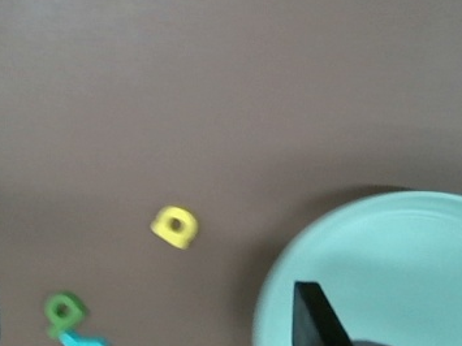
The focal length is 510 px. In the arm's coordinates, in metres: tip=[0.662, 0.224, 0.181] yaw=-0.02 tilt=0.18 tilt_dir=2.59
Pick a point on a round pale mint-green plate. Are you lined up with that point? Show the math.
Round pale mint-green plate: at (441, 277)
Spot straight below the gripper: (206, 188)
Gap right in the image ≈ 0.154 m
Gap up in the image ≈ -0.056 m
Image right, in the arm's axes = (cos(yaw), sin(yaw)) = (cos(-0.02), sin(-0.02)) = (1.000, -0.020)
Image up, in the arm's axes = (-sin(yaw), cos(yaw)) = (0.020, 1.000)
Move = gap right * image right + gap up * image up = 0.154 * (1.000, -0.020) + (-0.056) * (0.020, 1.000) = (0.153, -0.059) m
Goal = tip + move = (0.662, 0.224) + (0.153, -0.059) = (0.815, 0.165) m
Distance to move = sqrt(0.153^2 + (-0.059)^2) = 0.164 m
Lined up (within 0.02 m)? 0.164 >= 0.02, so no
